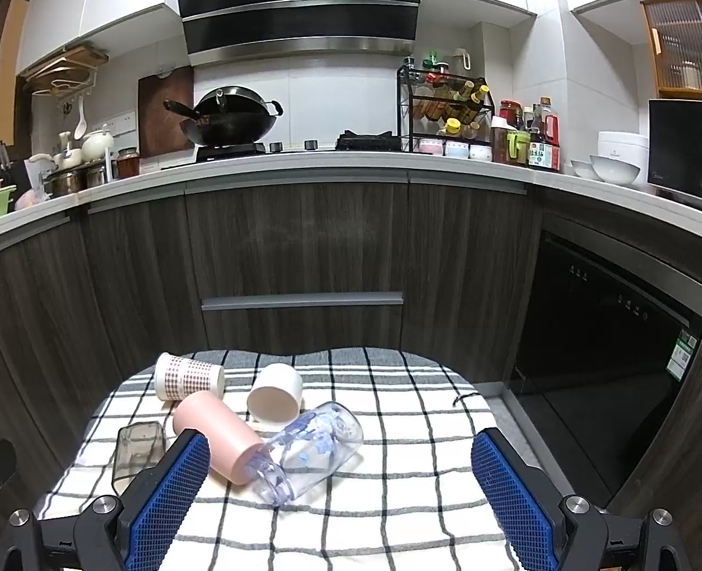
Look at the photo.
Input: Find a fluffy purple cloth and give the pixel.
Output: Fluffy purple cloth not found
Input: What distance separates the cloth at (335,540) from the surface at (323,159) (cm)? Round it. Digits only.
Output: 79
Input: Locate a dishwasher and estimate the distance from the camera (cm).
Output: (610,332), 60cm
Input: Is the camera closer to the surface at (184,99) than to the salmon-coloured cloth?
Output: No salmon-coloured cloth visible
